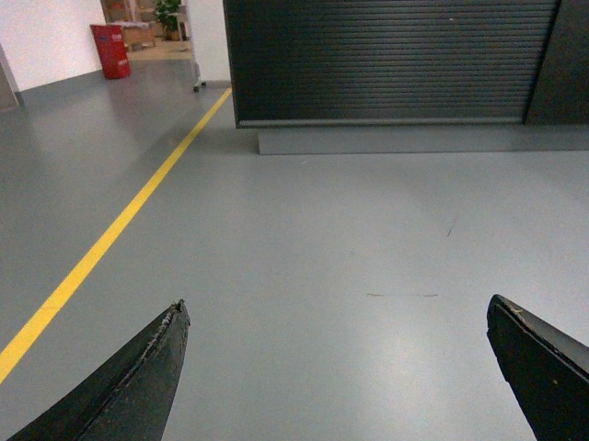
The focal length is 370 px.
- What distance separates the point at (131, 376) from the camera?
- Relative to the camera, the point at (131, 376) sits at a depth of 7.3 centimeters.
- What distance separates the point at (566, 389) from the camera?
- Relative to the camera, the point at (566, 389) sits at a depth of 7.3 centimeters.
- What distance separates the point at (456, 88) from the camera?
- Relative to the camera, the point at (456, 88) sits at a depth of 160.5 centimeters.
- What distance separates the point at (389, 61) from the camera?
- Relative to the camera, the point at (389, 61) sits at a depth of 154.8 centimeters.
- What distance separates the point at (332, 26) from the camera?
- Relative to the camera, the point at (332, 26) sits at a depth of 148.2 centimeters.
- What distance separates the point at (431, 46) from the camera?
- Relative to the camera, the point at (431, 46) sits at a depth of 152.1 centimeters.
